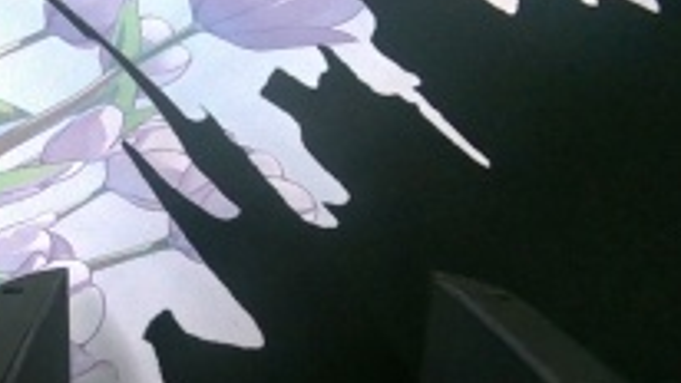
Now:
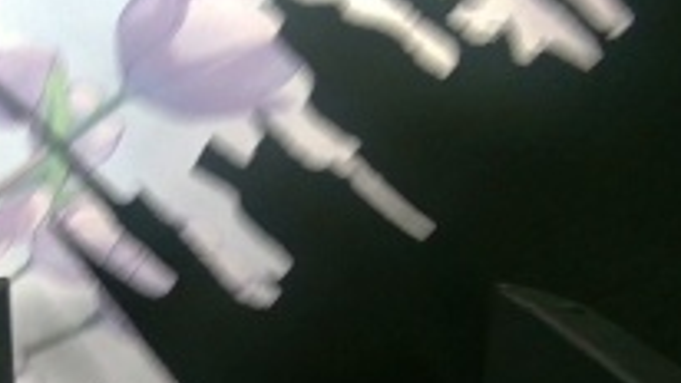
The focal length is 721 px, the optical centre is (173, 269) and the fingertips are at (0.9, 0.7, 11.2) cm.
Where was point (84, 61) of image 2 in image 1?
out of view
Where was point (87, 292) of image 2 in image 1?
[158, 211]
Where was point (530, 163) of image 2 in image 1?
[588, 103]
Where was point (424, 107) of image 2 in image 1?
[483, 49]
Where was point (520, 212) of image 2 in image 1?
[578, 149]
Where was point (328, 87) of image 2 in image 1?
[390, 28]
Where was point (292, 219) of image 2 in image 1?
[355, 146]
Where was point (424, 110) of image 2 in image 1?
[483, 52]
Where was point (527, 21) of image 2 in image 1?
out of view
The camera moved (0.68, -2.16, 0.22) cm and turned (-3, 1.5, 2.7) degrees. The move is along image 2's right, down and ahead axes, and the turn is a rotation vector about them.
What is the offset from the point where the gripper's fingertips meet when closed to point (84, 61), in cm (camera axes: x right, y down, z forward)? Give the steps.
Same point in image 1: out of view, so can't triangulate
Depth by eye ≈ 13.4 cm
Right of the camera = (x - centre x) × depth / focal length = (84 - 173) × 13.4 / 721 = -1.7 cm
Down from the camera = (y - centre y) × depth / focal length = (61 - 269) × 13.4 / 721 = -3.9 cm
From the fingertips = (right, down, depth) - fingertips = (-1.7, -3.9, 13.4) - (0.9, 0.7, 11.2) = (-2.6, -4.6, 2.2) cm
Is that point where the fingertips would close? no
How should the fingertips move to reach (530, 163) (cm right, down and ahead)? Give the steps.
Same point in image 1: (588, 103)
Lens distortion: small
Without the rotation = (588, 103) rotated by (3, -1.5, -2.7) degrees = (560, 46)
Disparity in y = 46 - 163 = -117 px
Pixels from centre = 46 - 269 = -223 px
Depth = (focal length × move down - pixels from centre × move ahead) / disparity = (721 × (-2.16) - (-223) × 0.22) / (-117) = (-1557.36 - (-49.06)) / (-117) = -1508.3 / (-117) = 12.9 cm
Right of the camera = (x - centre x) × depth / focal length = (530 - 173) × 12.9 / 721 = 6.4 cm
Down from the camera = (y - centre y) × depth / focal length = (163 - 269) × 12.9 / 721 = -1.9 cm
From the fingertips = (right, down, depth) - fingertips = (6.4, -1.9, 12.9) - (0.9, 0.7, 11.2) = (5.5, -2.6, 1.7) cm
Is that point where the fingertips would close? no
